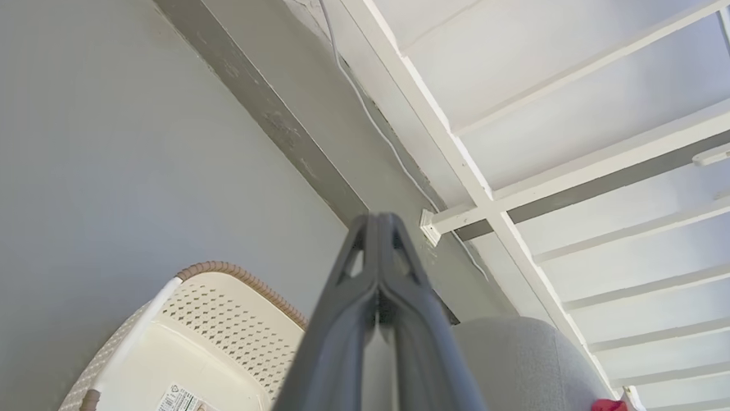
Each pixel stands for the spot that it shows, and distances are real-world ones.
From pixel column 15, row 308 to pixel column 91, row 294 it is seventy millimetres.
From the look of it, pixel column 15, row 308 is three hundred eighty millimetres from the camera.
The depth at pixel column 517, row 125 is one thousand fifty-four millimetres.
From the viewpoint of this photo, pixel column 569, row 370 is six hundred fifty-two millimetres away.
From the lens, pixel column 86, row 205 is about four hundred sixty-seven millimetres away.
The nearer to the camera, of pixel column 251, row 304 and pixel column 650, row 372, is pixel column 251, row 304.
The distance separating pixel column 251, row 304 and pixel column 650, row 372 is roughly one thousand three hundred two millimetres.
